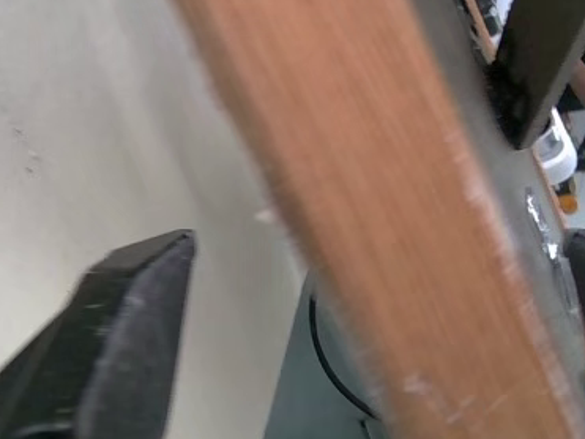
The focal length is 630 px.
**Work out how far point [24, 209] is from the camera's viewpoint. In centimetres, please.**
Roughly 18.6 centimetres.

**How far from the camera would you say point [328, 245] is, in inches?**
That's 2.8 inches.

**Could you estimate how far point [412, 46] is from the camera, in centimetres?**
The depth is 6.9 centimetres.

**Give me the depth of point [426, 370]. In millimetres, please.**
Approximately 71 millimetres.

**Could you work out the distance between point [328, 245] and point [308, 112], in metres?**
~0.015 metres

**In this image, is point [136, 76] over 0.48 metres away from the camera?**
No

